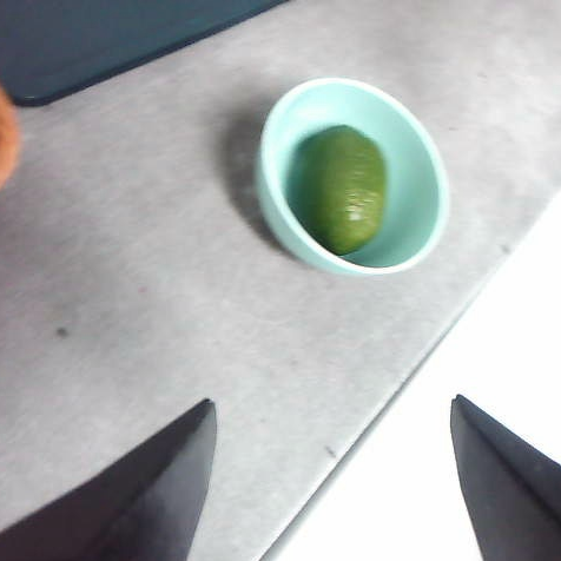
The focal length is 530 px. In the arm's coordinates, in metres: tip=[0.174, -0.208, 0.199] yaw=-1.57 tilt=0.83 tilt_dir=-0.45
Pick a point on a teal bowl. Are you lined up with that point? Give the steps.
Teal bowl: at (319, 105)
Spot straight below the gripper: (186, 458)
Error right in the image ≈ 0.053 m
Error up in the image ≈ 0.207 m
Image right, in the arm's axes = (cos(yaw), sin(yaw)) = (cos(-1.57), sin(-1.57)) = (0.001, -1.000)
Image up, in the arm's axes = (-sin(yaw), cos(yaw)) = (1.000, 0.001)
Move = error right * image right + error up * image up = 0.053 * (0.001, -1.000) + 0.207 * (1.000, 0.001) = (0.207, -0.053) m
Target = tip + move = (0.174, -0.208) + (0.207, -0.053) = (0.381, -0.261) m
Length of the move = sqrt(0.207^2 + (-0.053)^2) = 0.214 m
Lined up (within 0.02 m)? 0.214 >= 0.02, so no
